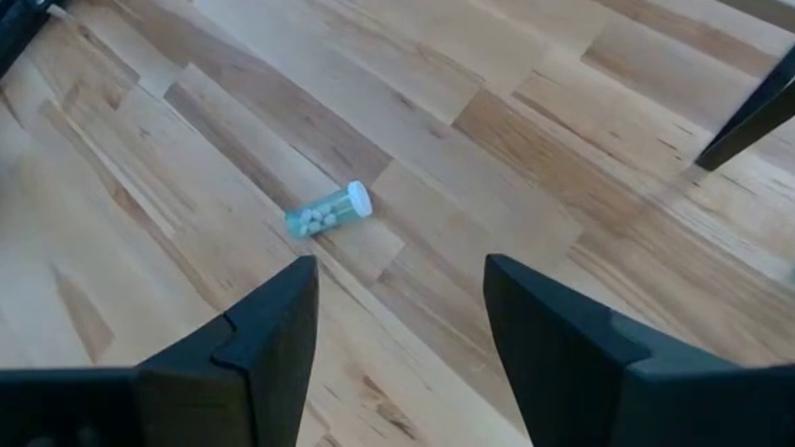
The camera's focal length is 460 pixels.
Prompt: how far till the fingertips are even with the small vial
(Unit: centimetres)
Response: 21.8 cm

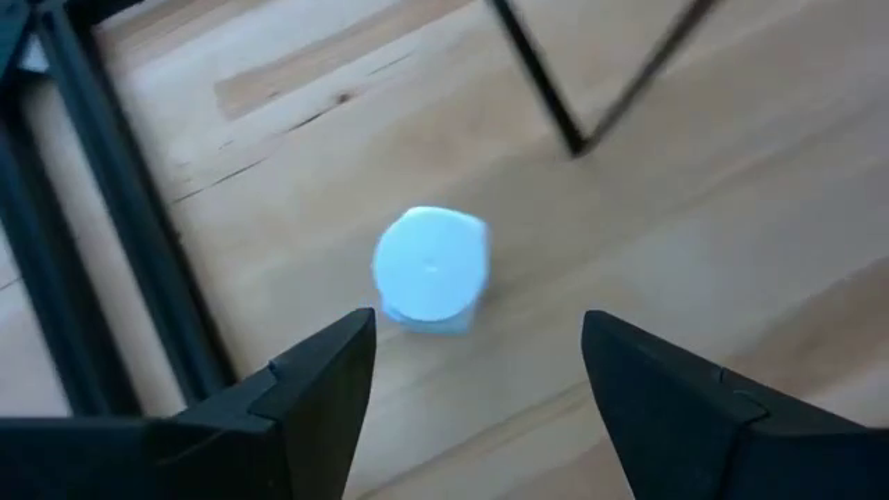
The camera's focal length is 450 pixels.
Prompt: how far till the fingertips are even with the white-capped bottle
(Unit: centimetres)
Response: 5.0 cm

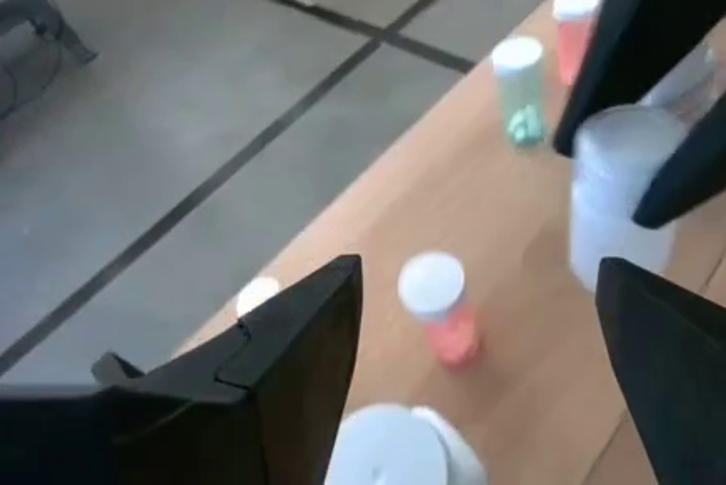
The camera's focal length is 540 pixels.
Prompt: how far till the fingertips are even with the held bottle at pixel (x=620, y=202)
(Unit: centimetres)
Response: 4.3 cm

